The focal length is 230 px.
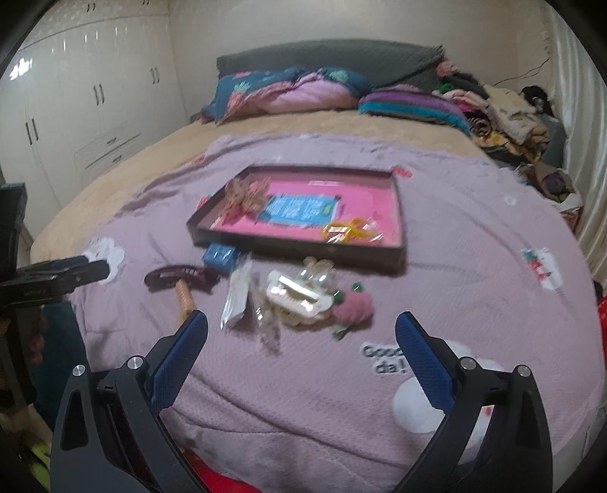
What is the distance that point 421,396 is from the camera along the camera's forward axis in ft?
0.52

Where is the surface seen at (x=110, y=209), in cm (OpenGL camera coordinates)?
(-57.9, 12.3, -52.2)

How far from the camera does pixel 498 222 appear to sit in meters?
0.30

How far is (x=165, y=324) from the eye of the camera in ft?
0.76

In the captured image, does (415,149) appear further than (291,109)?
No

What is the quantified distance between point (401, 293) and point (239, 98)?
54.83 inches

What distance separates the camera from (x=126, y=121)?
1605mm

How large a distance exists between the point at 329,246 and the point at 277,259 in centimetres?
7.4

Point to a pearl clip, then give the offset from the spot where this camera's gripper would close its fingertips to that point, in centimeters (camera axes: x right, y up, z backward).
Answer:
[299,294], offset (-0.3, -0.9, -10.5)

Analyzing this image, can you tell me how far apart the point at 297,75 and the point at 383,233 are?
137.1 cm

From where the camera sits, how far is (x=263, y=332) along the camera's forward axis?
8.89 inches

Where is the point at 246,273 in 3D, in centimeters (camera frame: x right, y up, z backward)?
(-6.0, -2.7, -25.1)

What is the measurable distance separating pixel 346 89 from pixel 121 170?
4.318ft

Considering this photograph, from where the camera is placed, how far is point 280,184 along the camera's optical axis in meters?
0.46

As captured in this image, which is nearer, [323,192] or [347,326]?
[347,326]

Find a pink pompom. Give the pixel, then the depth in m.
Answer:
[353,309], 0.213 m

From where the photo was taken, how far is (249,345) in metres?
0.22

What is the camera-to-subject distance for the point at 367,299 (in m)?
0.22

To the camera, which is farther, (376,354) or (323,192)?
(323,192)

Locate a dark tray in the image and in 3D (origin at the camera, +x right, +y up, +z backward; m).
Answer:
(303,252), at (0.003, -0.004, -0.282)
